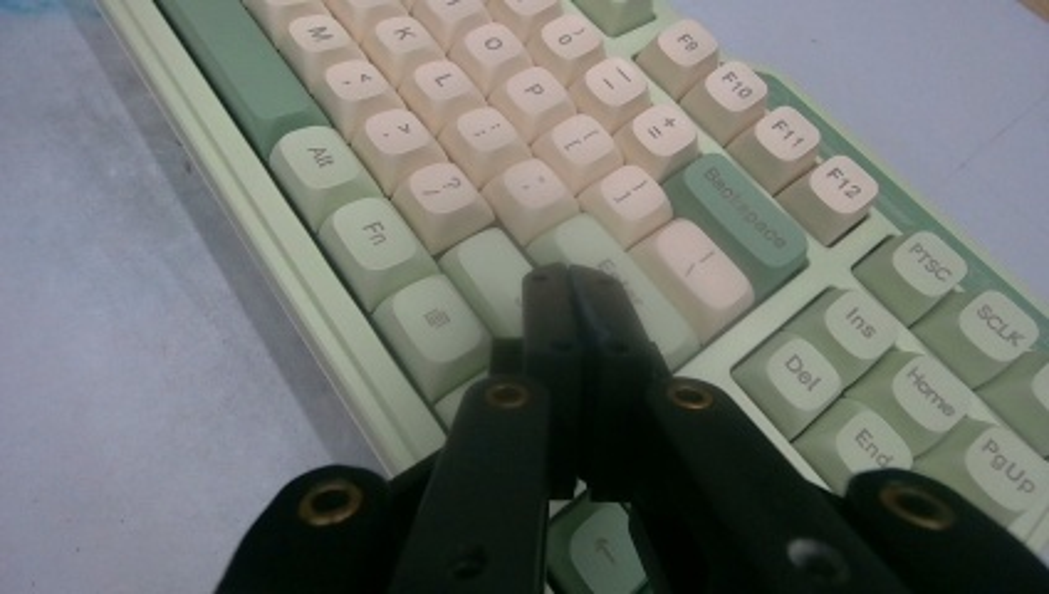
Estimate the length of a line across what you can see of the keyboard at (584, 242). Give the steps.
True size ≈ 20.1 cm
Opposite edges: (218, 199), (1026, 295)
Size in the image = sqrt((1026 - 218)^2 + (295 - 199)^2) = 814 px
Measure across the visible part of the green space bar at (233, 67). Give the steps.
True size ≈ 1.8 cm
Opposite edges: (210, 83), (272, 42)
Size in the image = sqrt((272 - 210)^2 + (83 - 42)^2) = 74 px
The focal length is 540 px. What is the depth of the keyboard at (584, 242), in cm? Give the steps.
Distance = focal length * true size / size in the image = 540 * 20.1 / 814 = 13.3 cm
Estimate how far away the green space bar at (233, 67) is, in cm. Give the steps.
Distance = focal length * true size / size in the image = 540 * 1.8 / 74 = 13.1 cm
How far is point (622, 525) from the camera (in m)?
0.08
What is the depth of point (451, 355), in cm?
10.3
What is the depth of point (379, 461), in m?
0.12
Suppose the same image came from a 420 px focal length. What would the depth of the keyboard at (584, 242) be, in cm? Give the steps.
Distance = focal length * true size / size in the image = 420 * 20.1 / 814 = 10.4 cm
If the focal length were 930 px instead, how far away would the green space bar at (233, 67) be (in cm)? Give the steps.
Distance = focal length * true size / size in the image = 930 * 1.8 / 74 = 22.6 cm
